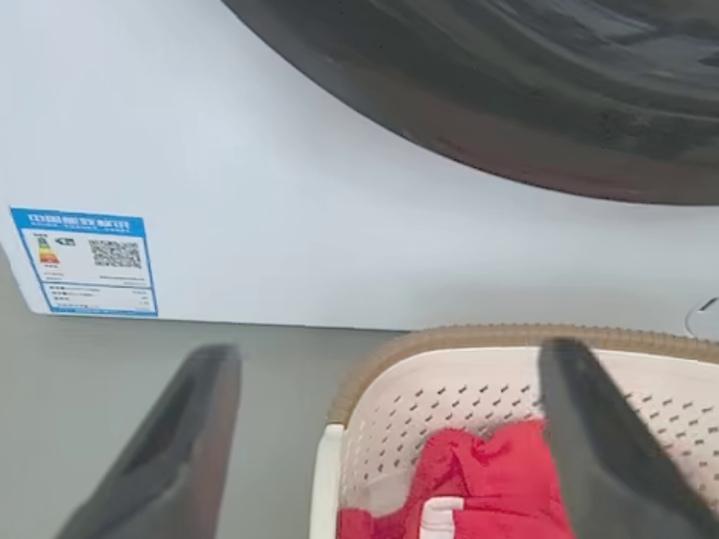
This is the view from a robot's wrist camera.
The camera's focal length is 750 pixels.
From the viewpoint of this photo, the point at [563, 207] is 41.4 centimeters away.
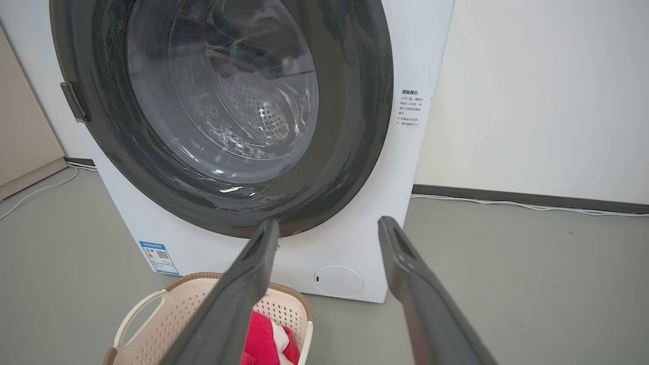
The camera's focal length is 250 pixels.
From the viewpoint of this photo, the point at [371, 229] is 45.5 centimeters away.
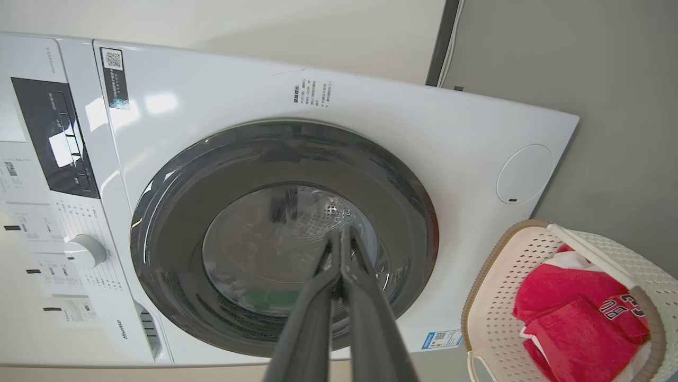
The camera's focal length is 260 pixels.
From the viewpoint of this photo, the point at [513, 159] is 43.4 centimeters away.
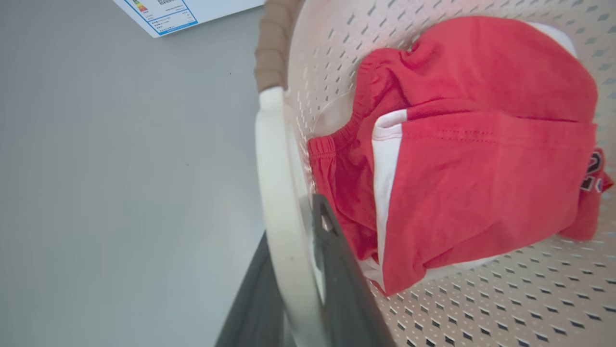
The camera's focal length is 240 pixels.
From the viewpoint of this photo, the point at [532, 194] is 14.7 centimeters away.
